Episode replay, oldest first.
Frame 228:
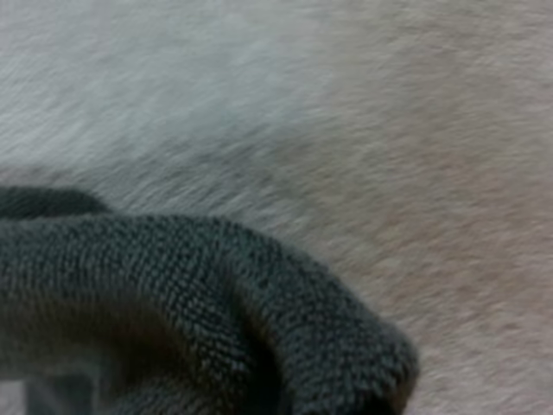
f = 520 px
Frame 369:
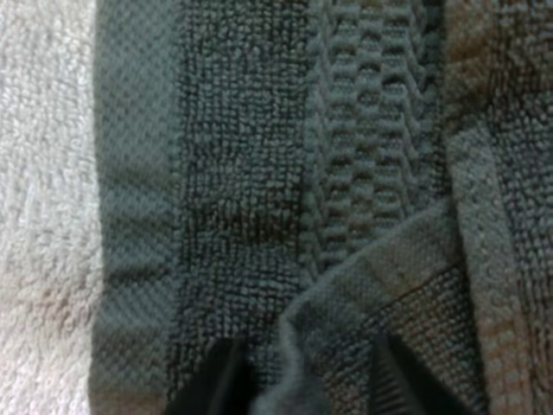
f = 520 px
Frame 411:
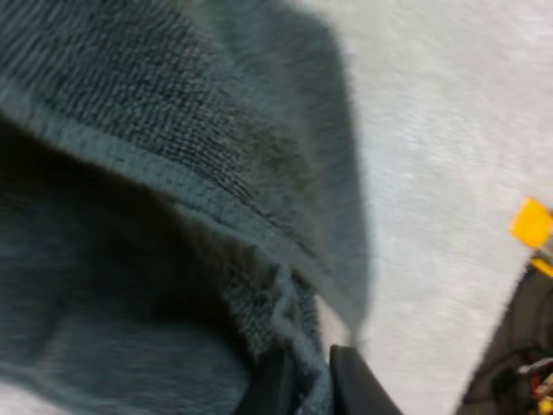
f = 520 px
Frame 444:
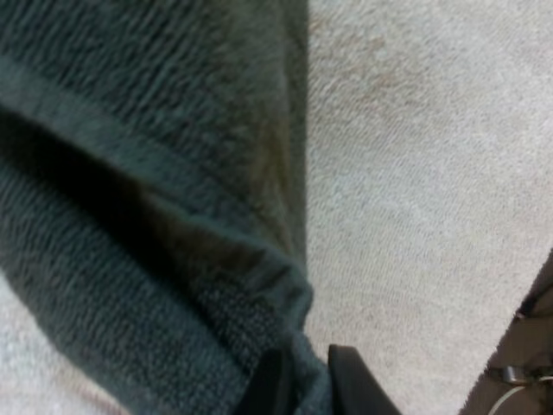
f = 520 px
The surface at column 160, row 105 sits 16 cm from the camera.
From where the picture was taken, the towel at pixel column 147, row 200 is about 16 cm away.
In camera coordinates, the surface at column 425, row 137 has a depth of 26 cm.
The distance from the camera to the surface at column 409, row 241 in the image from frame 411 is 33 cm.
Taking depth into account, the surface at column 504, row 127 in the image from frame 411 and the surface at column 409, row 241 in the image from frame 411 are 10 cm apart.
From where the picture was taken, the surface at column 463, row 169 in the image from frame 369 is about 12 cm away.
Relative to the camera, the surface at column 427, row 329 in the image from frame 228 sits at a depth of 24 cm.
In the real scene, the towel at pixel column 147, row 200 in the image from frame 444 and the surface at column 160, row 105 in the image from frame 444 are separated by 3 cm, point to point.
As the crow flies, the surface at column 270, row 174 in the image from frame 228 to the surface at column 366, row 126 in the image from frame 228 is 5 cm.
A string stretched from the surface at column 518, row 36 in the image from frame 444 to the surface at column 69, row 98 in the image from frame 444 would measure 21 cm.
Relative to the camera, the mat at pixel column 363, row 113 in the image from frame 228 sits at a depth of 24 cm.
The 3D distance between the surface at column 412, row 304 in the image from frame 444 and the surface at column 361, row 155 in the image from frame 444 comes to 11 cm.
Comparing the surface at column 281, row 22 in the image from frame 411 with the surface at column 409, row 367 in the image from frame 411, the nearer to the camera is the surface at column 281, row 22 in the image from frame 411.
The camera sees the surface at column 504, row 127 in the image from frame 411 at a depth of 34 cm.
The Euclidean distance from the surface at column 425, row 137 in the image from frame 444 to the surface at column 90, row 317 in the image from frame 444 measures 18 cm.
